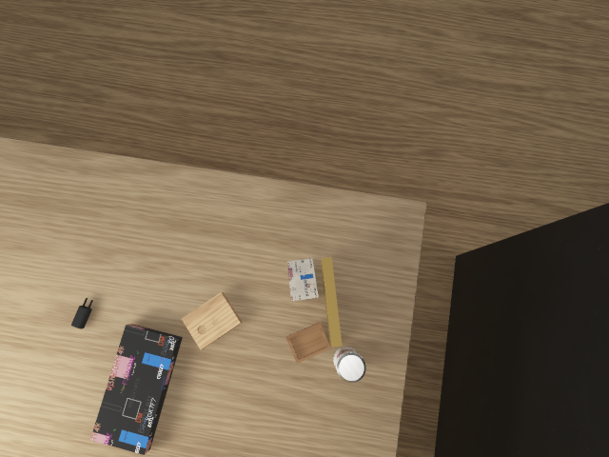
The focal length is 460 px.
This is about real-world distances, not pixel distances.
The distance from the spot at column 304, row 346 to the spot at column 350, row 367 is 6.2 inches.
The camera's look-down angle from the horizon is 80°.
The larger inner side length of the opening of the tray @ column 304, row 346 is 2.5 inches.
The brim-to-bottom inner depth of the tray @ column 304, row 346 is 0.3 inches.
